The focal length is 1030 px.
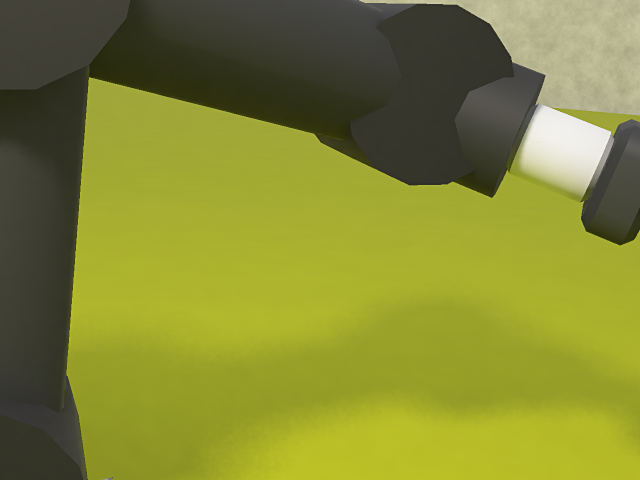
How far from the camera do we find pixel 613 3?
3.379 m

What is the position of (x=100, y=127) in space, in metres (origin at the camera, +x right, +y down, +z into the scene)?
(-0.531, -0.272, 2.489)

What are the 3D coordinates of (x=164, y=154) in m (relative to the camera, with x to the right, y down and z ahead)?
(-0.314, -0.173, 2.077)

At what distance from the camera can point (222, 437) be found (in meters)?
0.718

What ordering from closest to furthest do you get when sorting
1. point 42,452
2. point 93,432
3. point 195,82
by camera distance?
point 42,452 < point 195,82 < point 93,432

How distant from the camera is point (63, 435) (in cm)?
40.0

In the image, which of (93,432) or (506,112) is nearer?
(506,112)

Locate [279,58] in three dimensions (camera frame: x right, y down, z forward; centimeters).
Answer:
(-1.8, -8.0, 45.1)

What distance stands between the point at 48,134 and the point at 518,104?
243 millimetres

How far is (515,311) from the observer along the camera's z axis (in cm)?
105.6

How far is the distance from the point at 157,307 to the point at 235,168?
931 millimetres

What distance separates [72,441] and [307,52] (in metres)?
0.195

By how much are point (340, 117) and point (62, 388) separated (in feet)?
0.601

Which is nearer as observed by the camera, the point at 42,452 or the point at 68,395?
the point at 42,452

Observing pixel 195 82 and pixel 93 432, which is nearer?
pixel 195 82

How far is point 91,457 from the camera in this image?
0.678m

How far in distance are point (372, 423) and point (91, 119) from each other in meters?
2.051

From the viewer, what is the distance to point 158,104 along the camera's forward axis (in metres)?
3.127

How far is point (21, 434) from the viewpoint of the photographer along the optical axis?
1.247 ft

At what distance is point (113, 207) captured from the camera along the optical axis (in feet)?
4.973

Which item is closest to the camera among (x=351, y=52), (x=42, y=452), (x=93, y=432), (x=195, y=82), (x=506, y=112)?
(x=42, y=452)

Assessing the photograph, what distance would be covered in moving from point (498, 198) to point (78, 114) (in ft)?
4.526

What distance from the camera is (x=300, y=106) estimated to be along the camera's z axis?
47.8 centimetres
